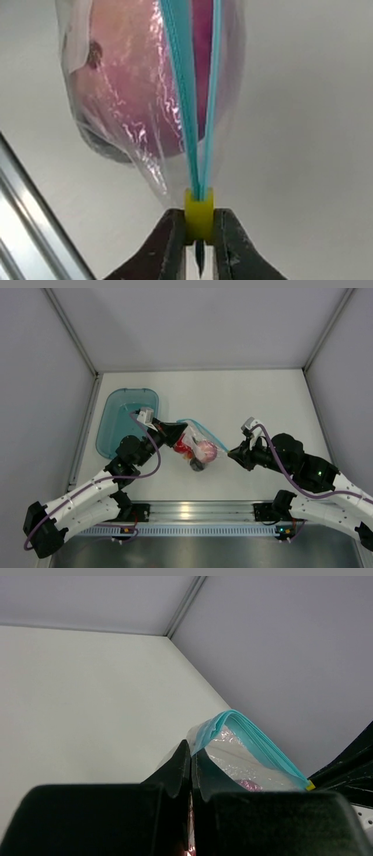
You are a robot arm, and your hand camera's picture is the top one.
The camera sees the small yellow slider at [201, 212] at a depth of 5.5 inches.
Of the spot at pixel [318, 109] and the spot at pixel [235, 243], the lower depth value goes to the spot at pixel [235, 243].
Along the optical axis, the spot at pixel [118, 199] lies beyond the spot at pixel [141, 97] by 10.6 inches.
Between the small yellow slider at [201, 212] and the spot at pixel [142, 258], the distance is 1.4 inches.
